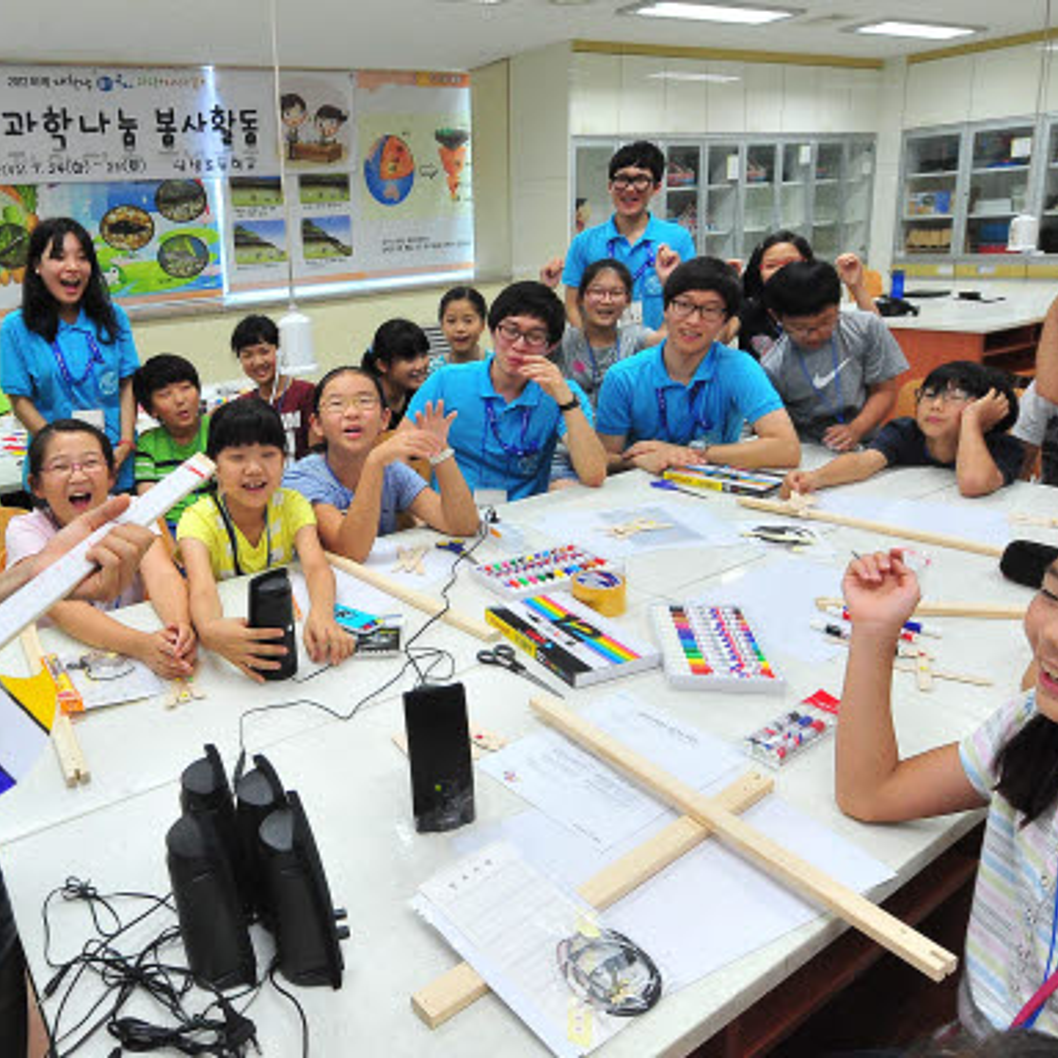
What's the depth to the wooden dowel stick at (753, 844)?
The camera is 1032 mm from the wooden dowel stick at (753, 844).
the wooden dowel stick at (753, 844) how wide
23 mm wide.
